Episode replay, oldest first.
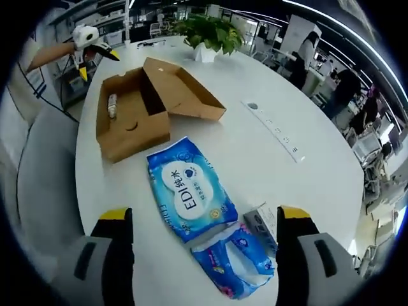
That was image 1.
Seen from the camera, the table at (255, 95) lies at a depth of 492 millimeters.
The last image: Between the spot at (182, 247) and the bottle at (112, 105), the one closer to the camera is the spot at (182, 247).
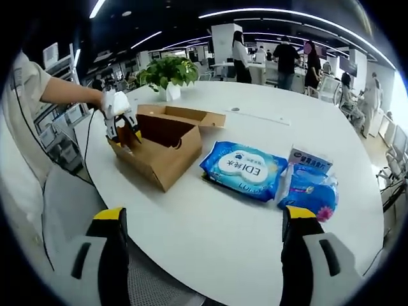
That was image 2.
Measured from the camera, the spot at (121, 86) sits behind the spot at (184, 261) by 4358 millimeters.
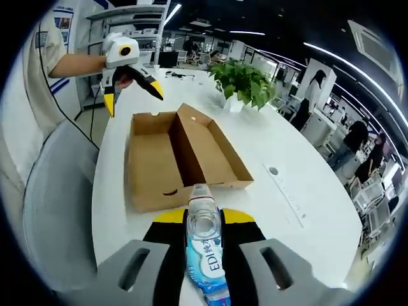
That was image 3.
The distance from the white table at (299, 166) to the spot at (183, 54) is 5848 millimeters.
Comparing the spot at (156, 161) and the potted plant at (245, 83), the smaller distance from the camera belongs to the spot at (156, 161).
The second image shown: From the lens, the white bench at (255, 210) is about 228 millimeters away.
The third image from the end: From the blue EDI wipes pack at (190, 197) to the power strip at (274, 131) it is 330 millimeters.
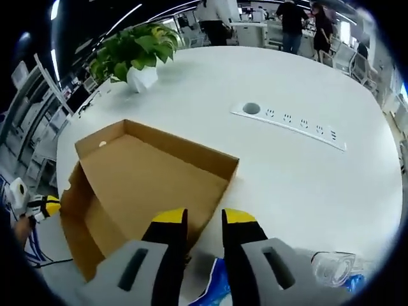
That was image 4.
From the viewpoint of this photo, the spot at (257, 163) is 213 millimeters away.
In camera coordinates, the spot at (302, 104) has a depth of 261 millimeters.
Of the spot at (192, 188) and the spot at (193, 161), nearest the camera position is the spot at (192, 188).
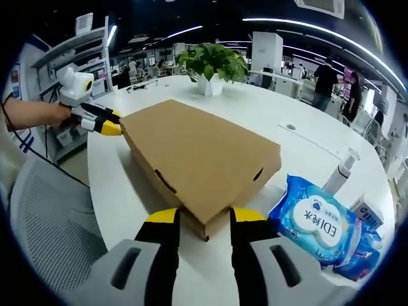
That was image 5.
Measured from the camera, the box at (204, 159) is 149 millimeters away.
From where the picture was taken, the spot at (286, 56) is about 4002 millimeters away.
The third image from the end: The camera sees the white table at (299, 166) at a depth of 521 millimeters.
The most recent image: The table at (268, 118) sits 468 millimeters from the camera.
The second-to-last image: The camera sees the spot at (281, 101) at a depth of 280 millimeters.
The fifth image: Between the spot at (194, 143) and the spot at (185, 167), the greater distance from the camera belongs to the spot at (194, 143).
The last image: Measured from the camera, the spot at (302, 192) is 169 millimeters away.
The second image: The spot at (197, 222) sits 227 millimeters from the camera.
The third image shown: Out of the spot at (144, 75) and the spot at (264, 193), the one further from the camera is the spot at (264, 193).
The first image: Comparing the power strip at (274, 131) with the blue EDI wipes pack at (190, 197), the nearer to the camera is the blue EDI wipes pack.
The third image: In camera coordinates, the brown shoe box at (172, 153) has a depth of 420 millimeters.
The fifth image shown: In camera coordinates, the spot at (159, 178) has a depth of 133 millimeters.
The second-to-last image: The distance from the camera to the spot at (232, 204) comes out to 186 millimeters.
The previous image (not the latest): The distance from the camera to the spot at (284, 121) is 245 millimeters.
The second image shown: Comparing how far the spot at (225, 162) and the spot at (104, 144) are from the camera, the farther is the spot at (104, 144).
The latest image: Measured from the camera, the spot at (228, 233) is 164 millimeters away.
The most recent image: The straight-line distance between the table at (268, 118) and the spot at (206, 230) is 481 millimeters.
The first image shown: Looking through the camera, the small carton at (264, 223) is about 173 millimeters away.
